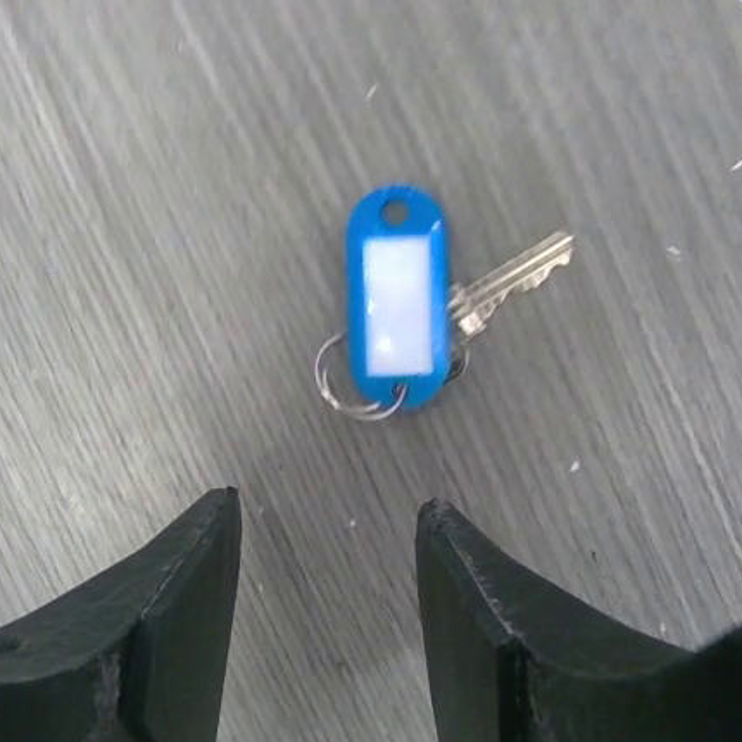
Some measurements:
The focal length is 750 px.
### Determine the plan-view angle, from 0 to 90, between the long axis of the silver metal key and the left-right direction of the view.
around 38 deg

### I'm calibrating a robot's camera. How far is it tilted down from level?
around 85 deg

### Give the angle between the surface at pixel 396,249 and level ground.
around 4 deg

